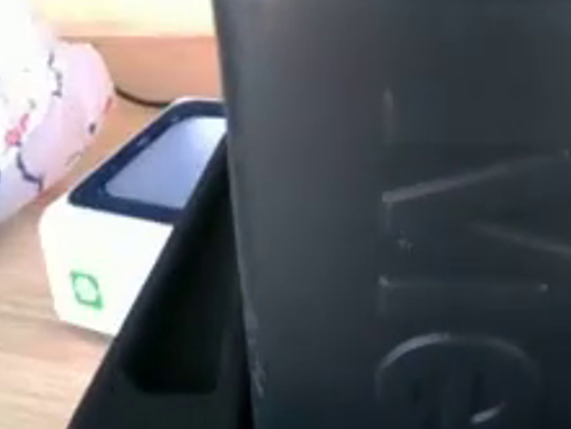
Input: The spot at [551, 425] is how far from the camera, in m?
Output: About 0.069 meters.
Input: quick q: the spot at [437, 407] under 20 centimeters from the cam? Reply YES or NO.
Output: YES
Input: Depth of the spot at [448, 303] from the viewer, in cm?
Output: About 6.2 centimeters.
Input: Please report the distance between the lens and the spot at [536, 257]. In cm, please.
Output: I'd estimate 5.9 centimeters.
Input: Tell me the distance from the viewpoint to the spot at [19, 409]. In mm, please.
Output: It's about 375 millimeters away.
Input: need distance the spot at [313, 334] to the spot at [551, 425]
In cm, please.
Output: About 2.2 centimeters.
